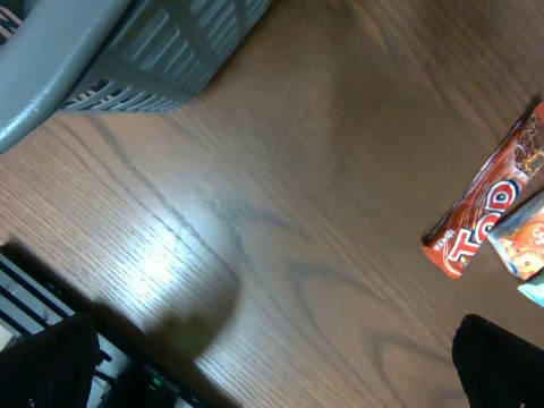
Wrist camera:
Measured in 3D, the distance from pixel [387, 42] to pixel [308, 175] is 145 millimetres.
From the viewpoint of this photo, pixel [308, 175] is 361 millimetres away.
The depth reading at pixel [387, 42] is 346 millimetres.
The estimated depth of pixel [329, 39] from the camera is 346 millimetres.
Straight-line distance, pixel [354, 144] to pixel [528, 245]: 185 millimetres.
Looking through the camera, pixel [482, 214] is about 338 millimetres away.
